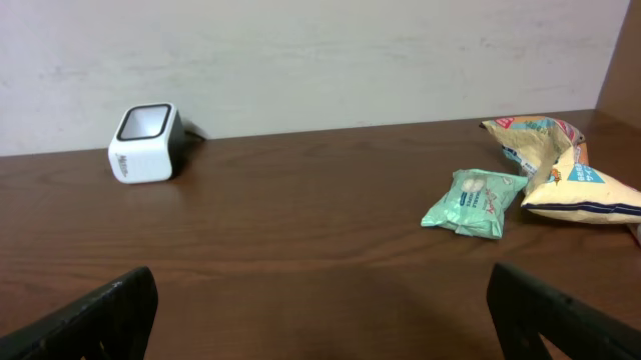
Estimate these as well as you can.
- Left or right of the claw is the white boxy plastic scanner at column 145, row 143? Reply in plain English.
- The white boxy plastic scanner at column 145, row 143? left.
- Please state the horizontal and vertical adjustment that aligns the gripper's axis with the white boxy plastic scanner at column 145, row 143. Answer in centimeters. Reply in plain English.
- The gripper should go 24.7 cm left and 7.4 cm down.
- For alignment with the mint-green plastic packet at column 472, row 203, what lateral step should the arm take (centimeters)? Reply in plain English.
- It comes to 16.8 cm right.
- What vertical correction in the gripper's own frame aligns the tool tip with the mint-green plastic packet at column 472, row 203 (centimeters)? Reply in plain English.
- The up/down offset of the mint-green plastic packet at column 472, row 203 from the tool axis, in the end effector's frame, is 10.1 cm down.
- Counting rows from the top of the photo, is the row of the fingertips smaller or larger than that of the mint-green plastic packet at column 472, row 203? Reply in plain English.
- The row number is larger for the fingertips.
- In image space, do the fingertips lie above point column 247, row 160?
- No.
